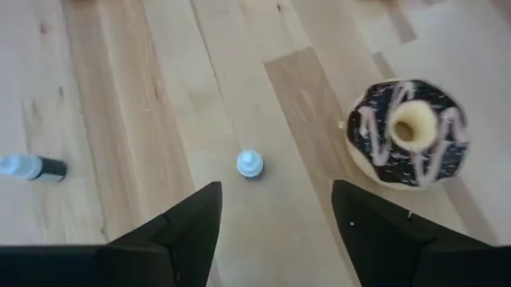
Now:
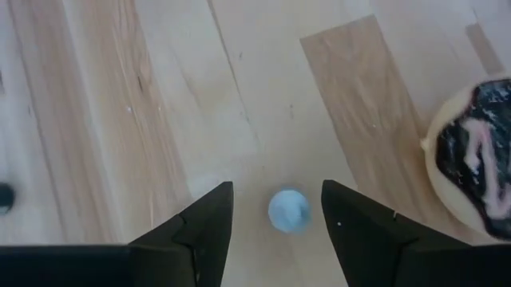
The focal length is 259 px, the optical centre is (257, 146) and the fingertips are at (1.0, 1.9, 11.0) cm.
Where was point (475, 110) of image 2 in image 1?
[366, 101]
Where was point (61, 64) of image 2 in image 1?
[102, 81]
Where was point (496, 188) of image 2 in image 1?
[377, 147]
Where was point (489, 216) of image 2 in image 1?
[374, 164]
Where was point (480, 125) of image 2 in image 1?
[367, 110]
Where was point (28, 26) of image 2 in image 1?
[81, 57]
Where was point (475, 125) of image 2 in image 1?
[365, 110]
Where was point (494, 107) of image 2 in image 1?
[376, 98]
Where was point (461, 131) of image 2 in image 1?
[357, 114]
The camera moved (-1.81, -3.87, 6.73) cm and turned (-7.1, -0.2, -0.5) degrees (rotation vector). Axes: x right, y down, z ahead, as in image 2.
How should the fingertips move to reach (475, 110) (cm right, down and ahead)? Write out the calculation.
Match in image 1: (366, 101)
Lens distortion: small
Corrected for the turn = (366, 101) rotated by (7.1, 0.2, 0.5) degrees = (371, 68)
Shift in x = 371 - 475 = -104 px
Pixels from centre = 371 - 257 = 114 px
Depth = (focal length * move right - pixels from centre * move ahead) / shift = (259 * (-1.81) - 114 * 6.73) / (-104) = (-468.79 - 767.22) / (-104) = -1236.01 / (-104) = 11.9 cm
Right of the camera: about 10.2 cm
Down from the camera: about -1.7 cm
From the fingertips = (right, down, depth) - fingertips = (10.2, -1.7, 11.9) - (1.0, 1.9, 11.0) = (9.2, -3.6, 0.9) cm
Between the fingers? no
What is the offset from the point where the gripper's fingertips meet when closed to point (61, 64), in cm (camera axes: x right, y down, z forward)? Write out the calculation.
Match in image 1: (102, 81)
Lens distortion: small
Corrected for the turn = (102, 81) rotated by (7.1, 0.2, 0.5) degrees = (98, 44)
Shift in x = 98 - 61 = 37 px
Pixels from centre = 98 - 257 = -159 px
Depth = (focal length * move right - pixels from centre * move ahead) / shift = (259 * (-1.81) - (-159) * 6.73) / 37 = (-468.79 - (-1070.07)) / 37 = 601.28 / 37 = 16.3 cm
Right of the camera: about -12.5 cm
Down from the camera: about -5.2 cm
From the fingertips = (right, down, depth) - fingertips = (-12.5, -5.2, 16.3) - (1.0, 1.9, 11.0) = (-13.5, -7.1, 5.3) cm
Between the fingers? no
